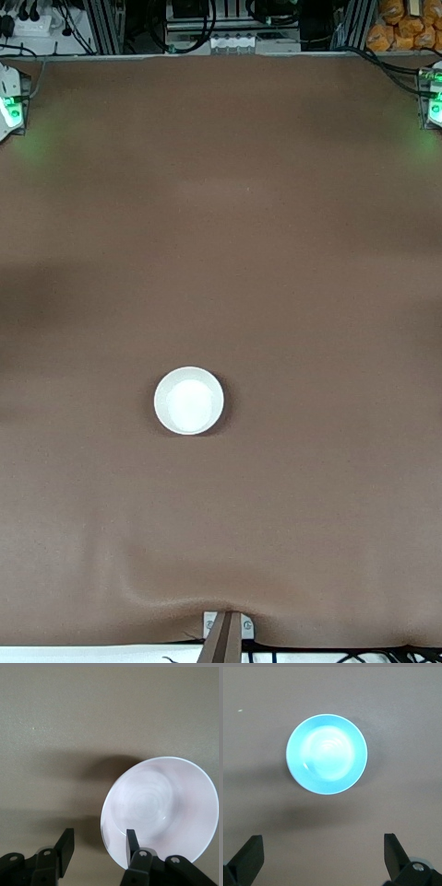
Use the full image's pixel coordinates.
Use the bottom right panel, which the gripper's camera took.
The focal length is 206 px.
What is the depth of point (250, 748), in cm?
34.4
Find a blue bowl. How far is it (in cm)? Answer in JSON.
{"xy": [326, 754], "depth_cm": 34.7}
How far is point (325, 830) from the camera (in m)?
0.358
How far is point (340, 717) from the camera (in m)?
0.322
